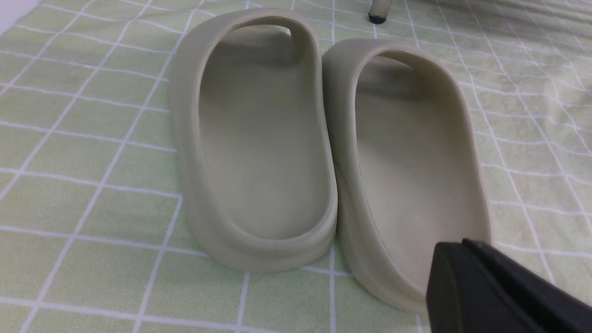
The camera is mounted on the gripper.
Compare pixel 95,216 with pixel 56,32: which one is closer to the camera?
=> pixel 95,216
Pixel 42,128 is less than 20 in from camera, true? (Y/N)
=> Y
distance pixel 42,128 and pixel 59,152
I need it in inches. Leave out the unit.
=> 1.1
